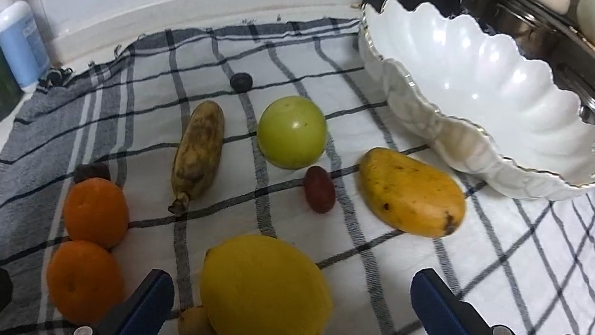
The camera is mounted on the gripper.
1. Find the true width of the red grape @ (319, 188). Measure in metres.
0.019 metres
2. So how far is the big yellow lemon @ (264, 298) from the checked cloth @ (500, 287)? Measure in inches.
6.4 inches
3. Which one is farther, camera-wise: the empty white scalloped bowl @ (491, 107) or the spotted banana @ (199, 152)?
the empty white scalloped bowl
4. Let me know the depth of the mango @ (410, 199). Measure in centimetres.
15.7 centimetres
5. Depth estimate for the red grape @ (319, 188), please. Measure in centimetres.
17.9 centimetres
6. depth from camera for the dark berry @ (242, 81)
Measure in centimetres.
25.2 centimetres
